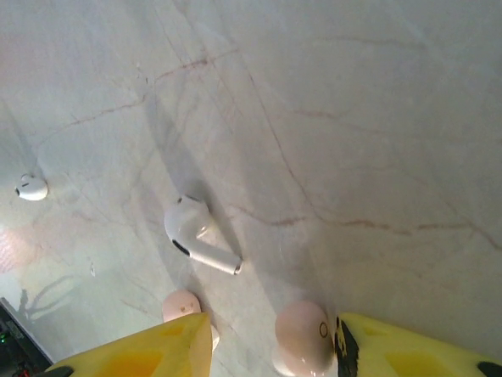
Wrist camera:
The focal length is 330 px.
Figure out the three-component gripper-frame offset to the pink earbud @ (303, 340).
0.008 m to the right, 0.000 m down and 0.003 m back, relative to the hand.
